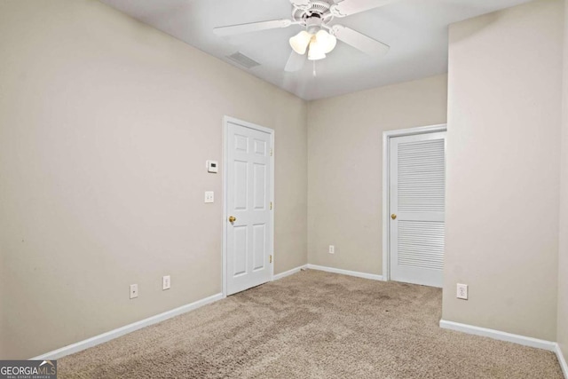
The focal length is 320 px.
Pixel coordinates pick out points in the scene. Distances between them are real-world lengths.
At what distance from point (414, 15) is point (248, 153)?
2.18 m

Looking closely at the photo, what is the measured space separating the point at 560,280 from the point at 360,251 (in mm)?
2363

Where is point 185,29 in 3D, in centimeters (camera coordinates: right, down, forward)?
(-88, -144, 286)

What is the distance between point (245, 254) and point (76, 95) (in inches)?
91.4

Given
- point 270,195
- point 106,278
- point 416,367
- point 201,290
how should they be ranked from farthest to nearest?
1. point 270,195
2. point 201,290
3. point 106,278
4. point 416,367

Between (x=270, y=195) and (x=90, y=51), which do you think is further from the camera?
(x=270, y=195)

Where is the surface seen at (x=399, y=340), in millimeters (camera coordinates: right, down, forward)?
(904, 1178, 2482)

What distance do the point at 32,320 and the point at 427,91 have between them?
4.42m

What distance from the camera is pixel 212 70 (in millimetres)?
3398

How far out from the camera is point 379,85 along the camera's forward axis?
4.25 meters

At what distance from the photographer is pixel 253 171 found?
3924mm

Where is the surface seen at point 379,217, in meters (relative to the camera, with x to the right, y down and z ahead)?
(1.29, 0.38, 4.29)

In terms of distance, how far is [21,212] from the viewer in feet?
6.67

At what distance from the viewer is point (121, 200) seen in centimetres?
258

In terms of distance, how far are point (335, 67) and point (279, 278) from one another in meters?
2.76

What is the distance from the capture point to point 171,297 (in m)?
2.97

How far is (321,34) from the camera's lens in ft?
7.07

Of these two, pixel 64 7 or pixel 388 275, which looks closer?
pixel 64 7

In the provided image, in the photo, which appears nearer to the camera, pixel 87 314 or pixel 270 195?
pixel 87 314

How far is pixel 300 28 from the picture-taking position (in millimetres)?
2842

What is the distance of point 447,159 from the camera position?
2730 millimetres

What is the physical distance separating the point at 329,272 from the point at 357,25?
3.26 metres

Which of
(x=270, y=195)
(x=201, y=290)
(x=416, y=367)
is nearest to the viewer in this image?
(x=416, y=367)
